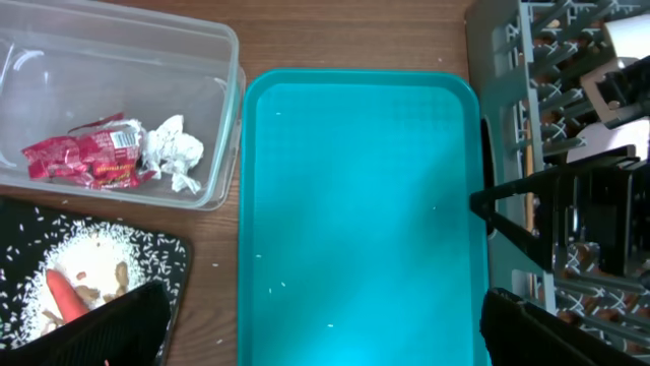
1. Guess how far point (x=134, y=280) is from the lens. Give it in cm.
39.0 cm
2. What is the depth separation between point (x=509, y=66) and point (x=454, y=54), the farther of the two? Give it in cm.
7.6 cm
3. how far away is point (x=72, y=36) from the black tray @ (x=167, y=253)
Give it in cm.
29.2 cm
